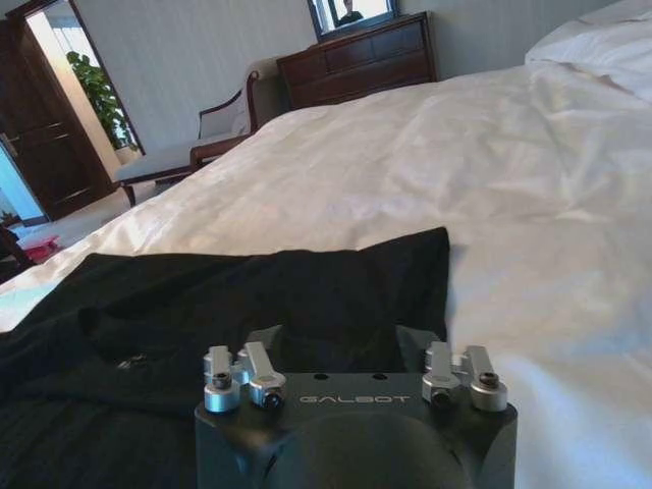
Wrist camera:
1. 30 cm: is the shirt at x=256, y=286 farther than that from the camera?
yep
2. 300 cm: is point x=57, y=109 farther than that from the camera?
yep
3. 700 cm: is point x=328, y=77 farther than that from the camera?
nope
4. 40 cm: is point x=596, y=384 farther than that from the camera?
nope
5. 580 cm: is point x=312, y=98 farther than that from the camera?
nope
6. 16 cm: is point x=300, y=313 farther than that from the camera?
yep
